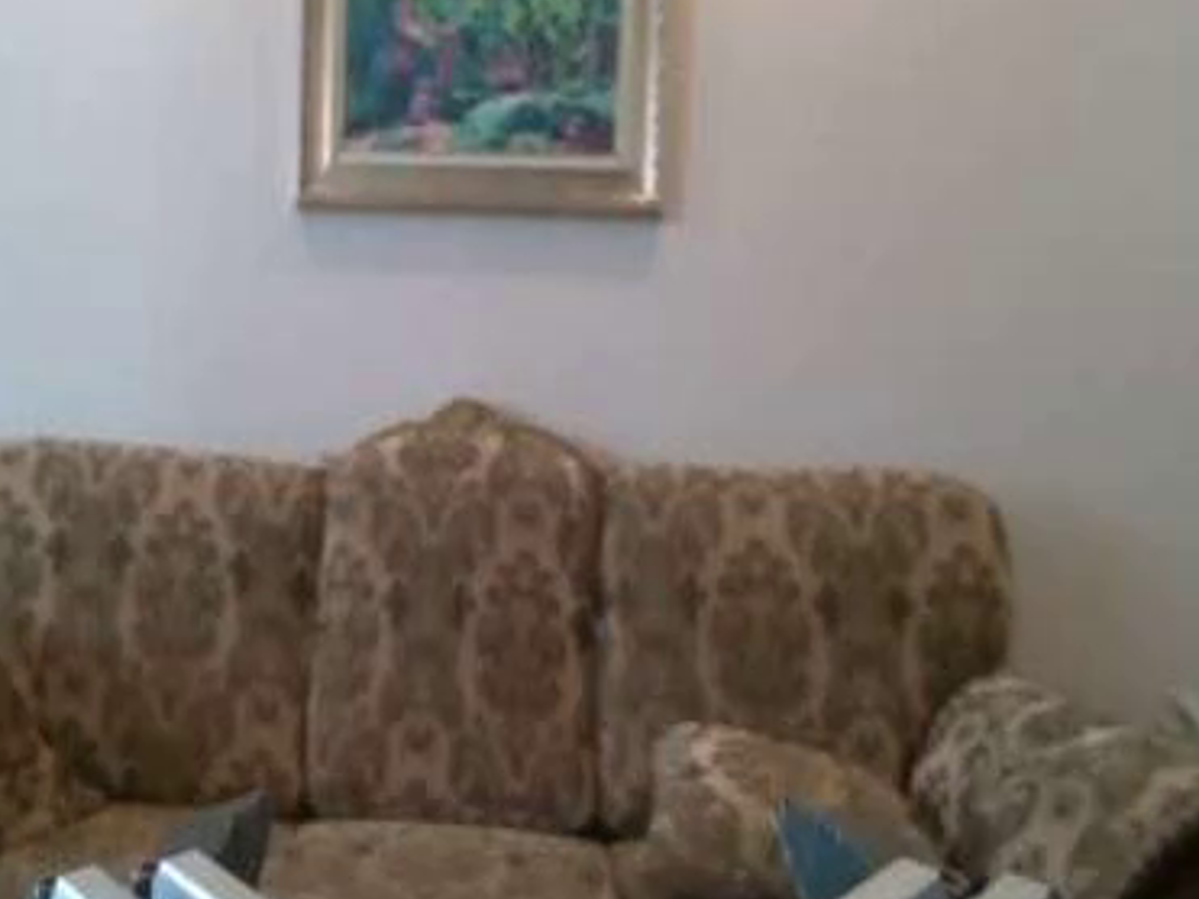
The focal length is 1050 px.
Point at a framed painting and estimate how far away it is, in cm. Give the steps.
Location: (486, 17)
Endpoints: (304, 7), (666, 15)
Size in pixels = √((666 − 304)² + (15 − 7)²) = 362 px
True size ≈ 77.9 cm
Depth = focal length × true size / size in pixels = 1050 × 77.9 / 362 = 226.0 cm
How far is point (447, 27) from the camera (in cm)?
227.2
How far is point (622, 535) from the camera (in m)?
1.964
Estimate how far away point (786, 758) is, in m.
1.665
